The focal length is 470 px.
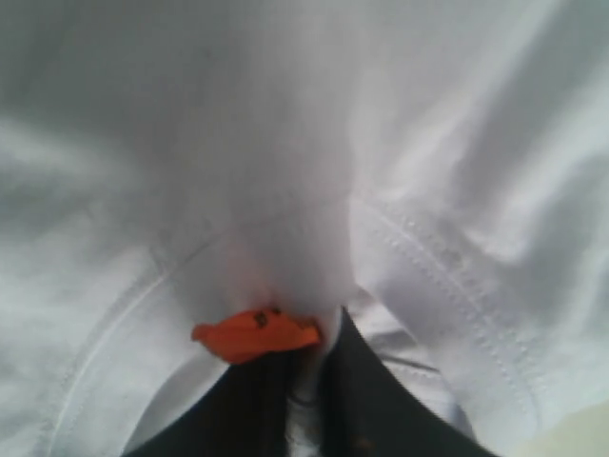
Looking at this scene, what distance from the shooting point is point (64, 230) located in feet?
0.361

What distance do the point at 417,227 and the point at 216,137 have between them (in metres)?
0.053

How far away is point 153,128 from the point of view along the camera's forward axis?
10.6 centimetres

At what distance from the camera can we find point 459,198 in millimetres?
117

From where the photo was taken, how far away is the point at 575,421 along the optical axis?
0.141 metres

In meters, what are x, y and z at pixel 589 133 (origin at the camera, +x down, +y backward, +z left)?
(-0.018, -0.112, -0.068)

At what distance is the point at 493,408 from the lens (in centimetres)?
13.0

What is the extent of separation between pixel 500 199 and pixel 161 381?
0.098 m

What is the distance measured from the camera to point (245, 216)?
11.1 centimetres

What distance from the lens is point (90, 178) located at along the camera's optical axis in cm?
10.8

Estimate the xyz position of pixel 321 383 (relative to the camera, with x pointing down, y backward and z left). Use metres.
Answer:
(0.032, -0.087, -0.003)

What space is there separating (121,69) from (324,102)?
0.044 meters

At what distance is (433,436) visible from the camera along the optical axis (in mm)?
65

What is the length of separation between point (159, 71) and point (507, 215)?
0.090 m
